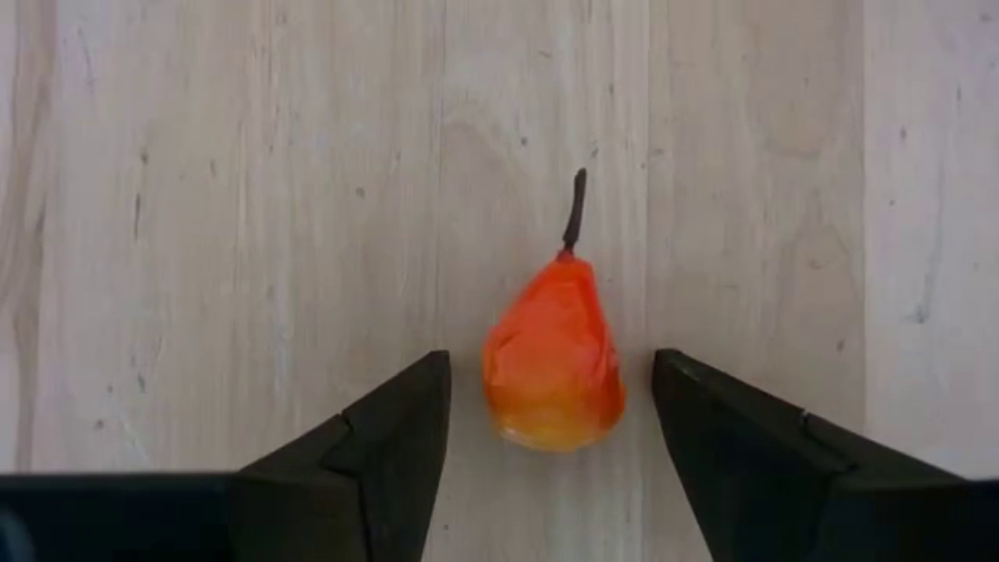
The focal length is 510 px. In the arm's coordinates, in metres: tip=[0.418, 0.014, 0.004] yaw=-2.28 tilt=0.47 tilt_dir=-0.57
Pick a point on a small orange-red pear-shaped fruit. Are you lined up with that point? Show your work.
Small orange-red pear-shaped fruit: pixel (550, 358)
Going straight down, the gripper lands at: (550, 368)
Gap right in the picture ≈ 0.000 m
Gap up in the picture ≈ 0.003 m
Picture right, in the arm's axes = (cos(yaw), sin(yaw)) = (cos(-2.28), sin(-2.28)) = (-0.651, -0.759)
Picture up, in the arm's axes = (-sin(yaw), cos(yaw)) = (0.759, -0.651)
Move = gap right * picture right + gap up * picture up = 0.000 * (-0.651, -0.759) + 0.003 * (0.759, -0.651) = (0.002, -0.002) m
New position = tip + move = (0.418, 0.014) + (0.002, -0.002) = (0.420, 0.012) m
Distance to move = sqrt(0.002^2 + (-0.002)^2) = 0.003 m
Lined up (within 0.02 m)? 0.003 < 0.02, so yes
